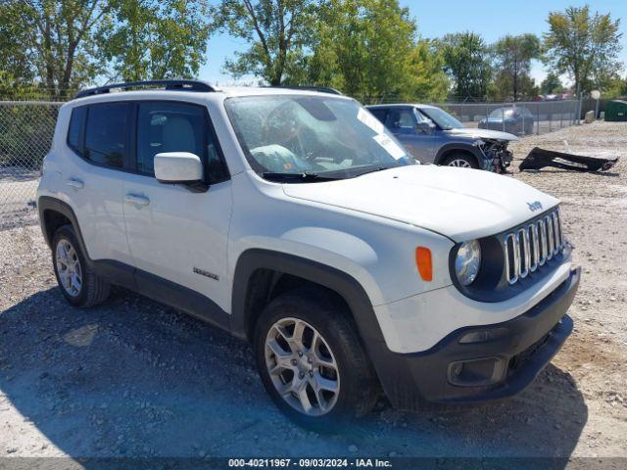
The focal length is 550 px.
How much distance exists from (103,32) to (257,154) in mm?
14855

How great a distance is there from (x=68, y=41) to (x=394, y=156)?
15.3 m

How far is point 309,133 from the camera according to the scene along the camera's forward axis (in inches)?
147

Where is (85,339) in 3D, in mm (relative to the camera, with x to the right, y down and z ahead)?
(-1812, 830, 4395)

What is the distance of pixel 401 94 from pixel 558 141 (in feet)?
25.0

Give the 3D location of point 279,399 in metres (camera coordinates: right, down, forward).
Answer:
(-0.20, 0.96, 3.22)

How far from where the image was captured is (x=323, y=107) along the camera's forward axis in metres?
4.04

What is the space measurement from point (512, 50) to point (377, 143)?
81.2 metres

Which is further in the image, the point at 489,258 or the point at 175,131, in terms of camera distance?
the point at 175,131

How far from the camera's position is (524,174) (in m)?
13.3

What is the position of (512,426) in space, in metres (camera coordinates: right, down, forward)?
(1.12, 1.08, 3.11)

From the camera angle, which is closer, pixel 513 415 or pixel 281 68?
pixel 513 415

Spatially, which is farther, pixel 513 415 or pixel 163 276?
pixel 163 276

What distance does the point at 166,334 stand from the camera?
4.43 m

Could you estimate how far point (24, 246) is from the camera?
281 inches

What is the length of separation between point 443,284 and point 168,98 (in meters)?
2.40

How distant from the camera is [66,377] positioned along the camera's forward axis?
3830mm

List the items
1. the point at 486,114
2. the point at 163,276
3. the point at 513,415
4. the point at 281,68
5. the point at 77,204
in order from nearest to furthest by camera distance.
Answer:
the point at 513,415 → the point at 163,276 → the point at 77,204 → the point at 281,68 → the point at 486,114

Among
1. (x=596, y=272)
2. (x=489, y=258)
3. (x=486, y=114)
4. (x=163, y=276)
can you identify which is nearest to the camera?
(x=489, y=258)

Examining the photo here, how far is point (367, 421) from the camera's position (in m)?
3.19

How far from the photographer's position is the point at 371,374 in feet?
9.50

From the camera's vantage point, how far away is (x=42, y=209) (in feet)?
16.6

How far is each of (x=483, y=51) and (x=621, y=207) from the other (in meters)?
68.8
